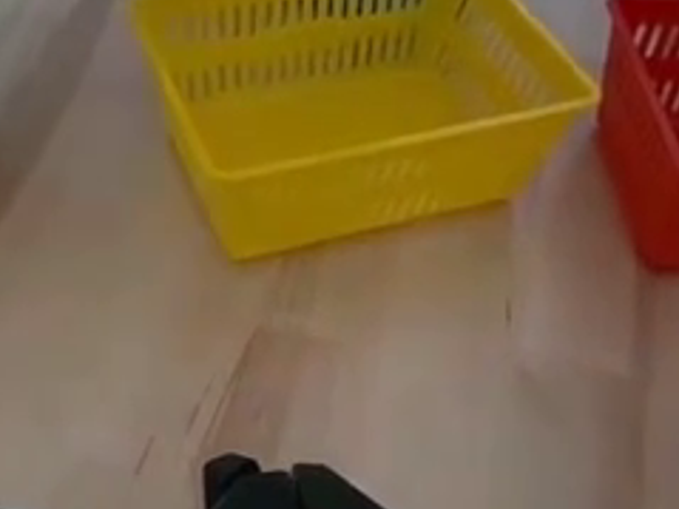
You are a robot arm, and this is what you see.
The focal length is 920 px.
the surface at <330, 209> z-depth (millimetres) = 362
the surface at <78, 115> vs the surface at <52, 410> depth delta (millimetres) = 106
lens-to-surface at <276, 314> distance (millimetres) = 349
